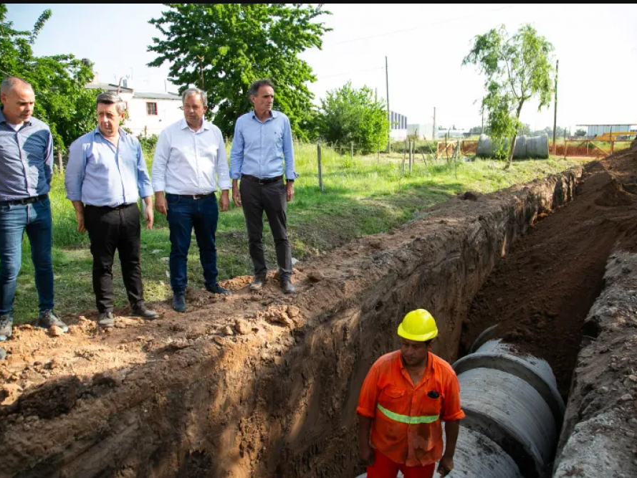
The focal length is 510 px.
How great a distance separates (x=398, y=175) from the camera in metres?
16.0

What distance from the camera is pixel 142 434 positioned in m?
3.22

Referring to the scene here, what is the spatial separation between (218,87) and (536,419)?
18126mm

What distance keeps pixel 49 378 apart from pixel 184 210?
1896mm

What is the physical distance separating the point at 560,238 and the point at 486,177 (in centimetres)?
910

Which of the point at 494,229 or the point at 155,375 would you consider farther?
the point at 494,229

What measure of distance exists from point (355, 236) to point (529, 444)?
5023 millimetres

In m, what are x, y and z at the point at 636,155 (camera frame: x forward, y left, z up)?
(23.64, -15.15, 3.99)

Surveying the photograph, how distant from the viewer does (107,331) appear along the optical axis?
4148mm

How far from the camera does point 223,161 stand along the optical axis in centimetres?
492

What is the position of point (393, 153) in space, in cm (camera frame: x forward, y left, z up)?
(3066, -454, 519)

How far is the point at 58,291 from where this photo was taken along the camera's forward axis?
17.5ft

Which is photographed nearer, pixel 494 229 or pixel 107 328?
pixel 107 328

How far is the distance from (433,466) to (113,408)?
6.76 feet

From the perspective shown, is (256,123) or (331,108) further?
(331,108)

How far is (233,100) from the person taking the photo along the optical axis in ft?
67.2

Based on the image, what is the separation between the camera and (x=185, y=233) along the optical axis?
474 centimetres

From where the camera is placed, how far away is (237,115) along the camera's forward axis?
818 inches

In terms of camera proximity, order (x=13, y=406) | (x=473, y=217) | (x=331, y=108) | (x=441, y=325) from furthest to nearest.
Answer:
1. (x=331, y=108)
2. (x=473, y=217)
3. (x=441, y=325)
4. (x=13, y=406)

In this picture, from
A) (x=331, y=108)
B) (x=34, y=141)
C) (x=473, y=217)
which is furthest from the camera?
(x=331, y=108)

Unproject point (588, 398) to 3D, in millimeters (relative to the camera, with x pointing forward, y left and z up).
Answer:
(3810, -2067, -1217)

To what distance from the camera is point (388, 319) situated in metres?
5.87

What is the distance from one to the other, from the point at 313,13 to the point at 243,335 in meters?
21.1
